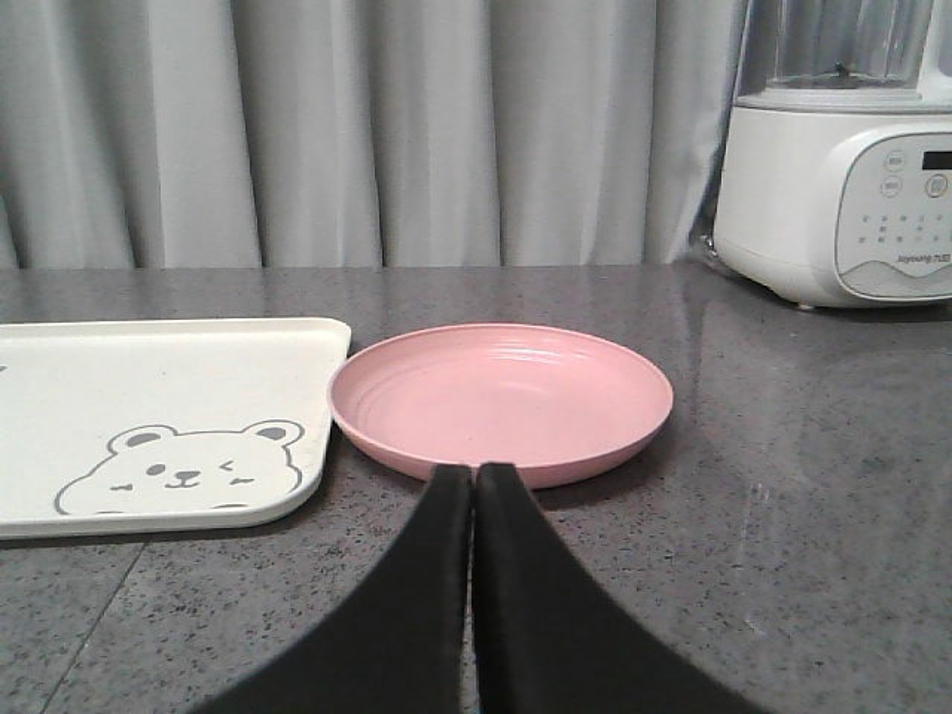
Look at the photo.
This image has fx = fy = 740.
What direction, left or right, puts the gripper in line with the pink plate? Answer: Right
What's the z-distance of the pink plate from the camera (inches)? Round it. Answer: About 18 inches
